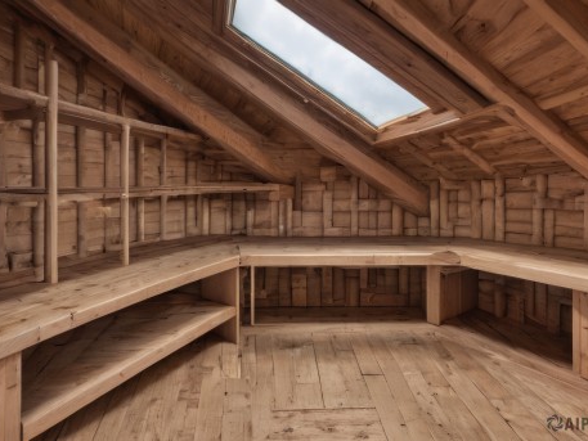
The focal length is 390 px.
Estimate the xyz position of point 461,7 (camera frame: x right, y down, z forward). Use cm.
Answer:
(83, -106, 201)

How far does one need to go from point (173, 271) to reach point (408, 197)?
2755mm

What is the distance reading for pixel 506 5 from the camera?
1.92 m

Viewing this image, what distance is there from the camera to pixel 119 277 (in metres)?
2.64

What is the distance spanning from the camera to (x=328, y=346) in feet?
11.3

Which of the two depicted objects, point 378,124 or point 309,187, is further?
point 309,187

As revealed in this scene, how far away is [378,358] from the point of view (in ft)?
10.5

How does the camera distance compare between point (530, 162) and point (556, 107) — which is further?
point (530, 162)

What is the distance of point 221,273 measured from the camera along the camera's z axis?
3.51 m

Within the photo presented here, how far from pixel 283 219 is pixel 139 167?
1779 mm

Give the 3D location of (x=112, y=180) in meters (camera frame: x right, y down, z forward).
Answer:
(-1.62, -0.36, 3.47)

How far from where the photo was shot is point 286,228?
4.77m

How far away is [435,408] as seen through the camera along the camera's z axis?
2472 millimetres

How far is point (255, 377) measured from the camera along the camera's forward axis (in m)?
2.83

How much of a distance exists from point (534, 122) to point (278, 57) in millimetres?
1899

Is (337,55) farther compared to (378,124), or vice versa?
(378,124)

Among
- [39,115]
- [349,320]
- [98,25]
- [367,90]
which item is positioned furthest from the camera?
[349,320]

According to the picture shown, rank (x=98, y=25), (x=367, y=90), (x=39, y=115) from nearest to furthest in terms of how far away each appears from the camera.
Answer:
(x=39, y=115) < (x=98, y=25) < (x=367, y=90)

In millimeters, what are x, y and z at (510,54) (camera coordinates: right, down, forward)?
(1181, -909, 2216)

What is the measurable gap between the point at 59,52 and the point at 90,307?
208 cm

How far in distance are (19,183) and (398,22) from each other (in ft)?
8.70

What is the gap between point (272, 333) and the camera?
371 cm

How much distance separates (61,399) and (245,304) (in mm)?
2814
